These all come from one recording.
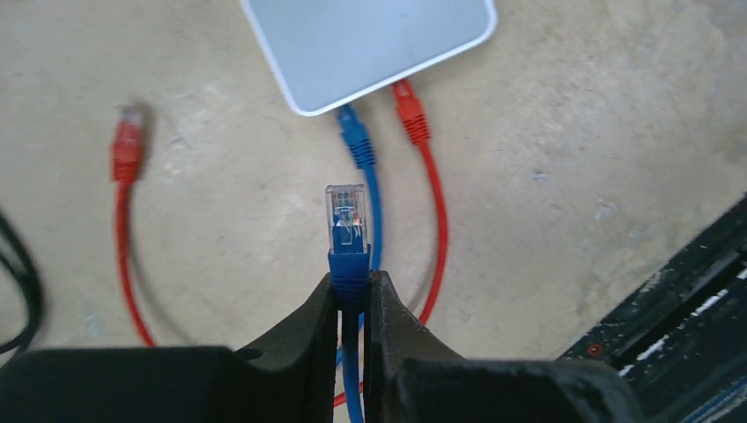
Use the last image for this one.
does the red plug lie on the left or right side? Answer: Left.
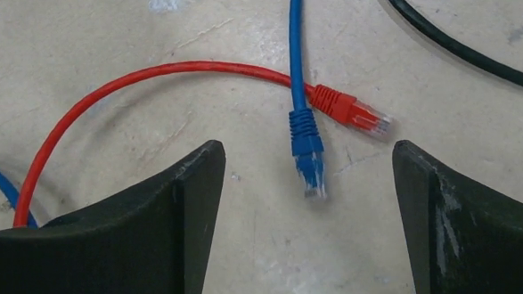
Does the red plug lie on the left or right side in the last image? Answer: Right.
